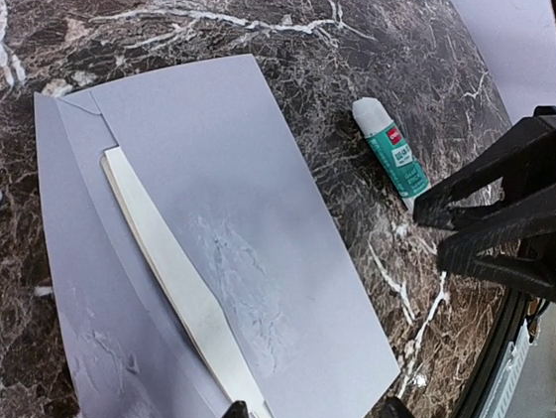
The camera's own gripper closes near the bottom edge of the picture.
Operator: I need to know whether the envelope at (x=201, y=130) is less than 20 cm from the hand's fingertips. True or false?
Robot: True
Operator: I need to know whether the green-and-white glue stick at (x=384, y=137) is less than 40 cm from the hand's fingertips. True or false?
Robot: True
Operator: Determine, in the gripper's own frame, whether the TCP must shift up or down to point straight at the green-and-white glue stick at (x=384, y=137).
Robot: Up
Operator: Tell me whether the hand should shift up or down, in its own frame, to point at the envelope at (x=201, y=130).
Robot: Up
